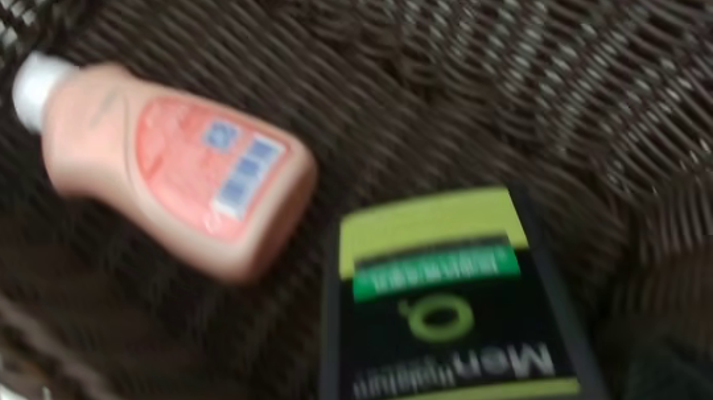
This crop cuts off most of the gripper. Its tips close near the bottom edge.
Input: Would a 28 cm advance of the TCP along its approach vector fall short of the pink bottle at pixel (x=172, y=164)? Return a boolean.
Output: false
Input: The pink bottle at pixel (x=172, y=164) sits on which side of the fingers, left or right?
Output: left
